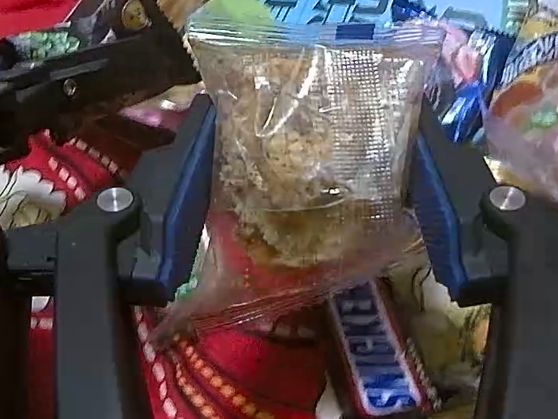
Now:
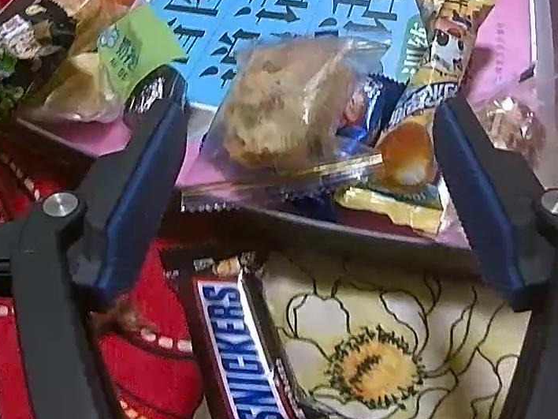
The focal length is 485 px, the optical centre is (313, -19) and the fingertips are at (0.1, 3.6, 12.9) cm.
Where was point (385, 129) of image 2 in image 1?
[498, 88]
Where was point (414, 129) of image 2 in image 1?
[528, 87]
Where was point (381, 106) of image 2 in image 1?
[494, 60]
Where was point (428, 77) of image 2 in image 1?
[537, 29]
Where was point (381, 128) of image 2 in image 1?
[495, 86]
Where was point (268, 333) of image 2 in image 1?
[397, 312]
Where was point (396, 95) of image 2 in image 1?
[507, 50]
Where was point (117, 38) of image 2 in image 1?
[206, 16]
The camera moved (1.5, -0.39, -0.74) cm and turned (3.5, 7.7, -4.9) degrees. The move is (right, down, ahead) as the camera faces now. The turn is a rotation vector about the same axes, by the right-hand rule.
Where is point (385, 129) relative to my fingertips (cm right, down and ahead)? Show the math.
Match in image 1: (498, 88)
Lens distortion: too large to triangulate
Depth ≈ 17.4 cm
Right of the camera ≈ 2.7 cm
Down from the camera ≈ 5.5 cm
Offset = (right, down, depth) - fingertips = (2.7, 5.5, 17.4) - (0.1, 3.6, 12.9) = (2.6, 1.9, 4.5) cm
Between the fingers? no
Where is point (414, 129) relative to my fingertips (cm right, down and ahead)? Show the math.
Match in image 1: (528, 87)
Lens distortion: too large to triangulate
Depth ≈ 16.7 cm
Right of the camera ≈ 3.7 cm
Down from the camera ≈ 5.3 cm
Offset = (right, down, depth) - fingertips = (3.7, 5.3, 16.7) - (0.1, 3.6, 12.9) = (3.6, 1.7, 3.8) cm
Between the fingers? no
